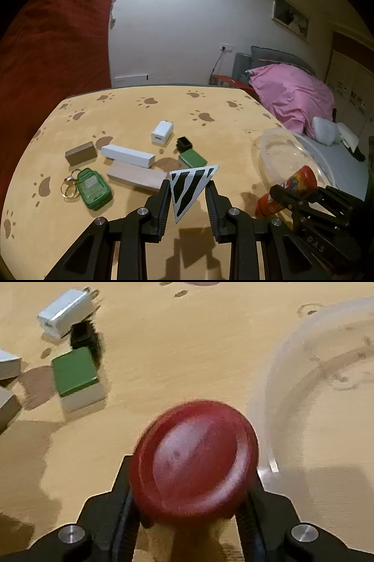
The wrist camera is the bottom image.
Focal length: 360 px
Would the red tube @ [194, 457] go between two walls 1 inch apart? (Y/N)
N
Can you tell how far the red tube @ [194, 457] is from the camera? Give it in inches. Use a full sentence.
The range from the camera to the red tube @ [194, 457] is 4.0 inches.
